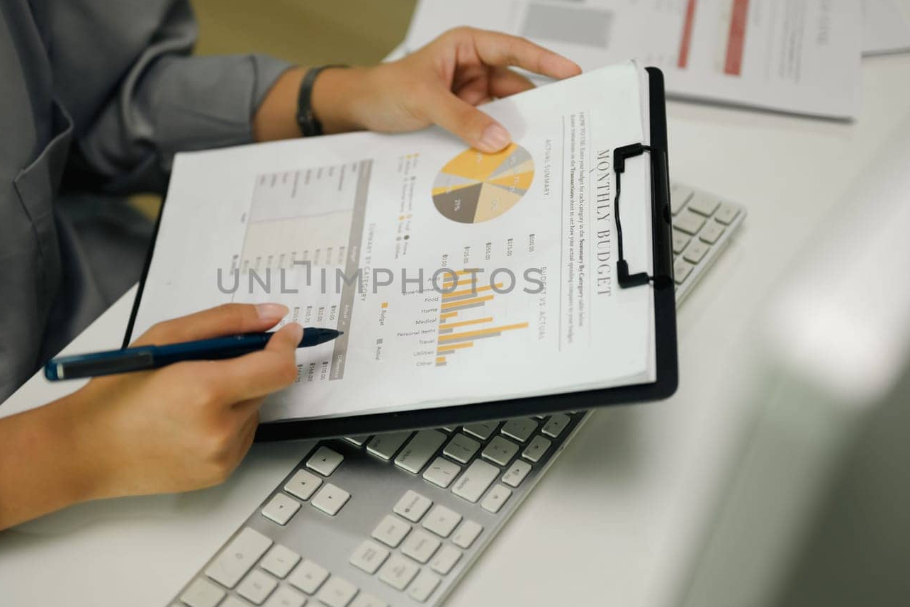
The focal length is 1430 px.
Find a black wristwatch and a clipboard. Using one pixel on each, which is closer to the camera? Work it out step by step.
Black wristwatch: pixel (305, 103), depth ≈ 104.3 cm
Clipboard: pixel (540, 403), depth ≈ 76.0 cm
Comparison: 76.0 < 104.3
Closer: clipboard
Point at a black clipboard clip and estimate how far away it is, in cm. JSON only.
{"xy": [617, 217], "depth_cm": 80.4}
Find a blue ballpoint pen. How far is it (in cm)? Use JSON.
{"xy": [171, 353], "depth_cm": 78.2}
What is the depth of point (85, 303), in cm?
106.8
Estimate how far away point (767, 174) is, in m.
0.982
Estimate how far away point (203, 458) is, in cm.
78.8
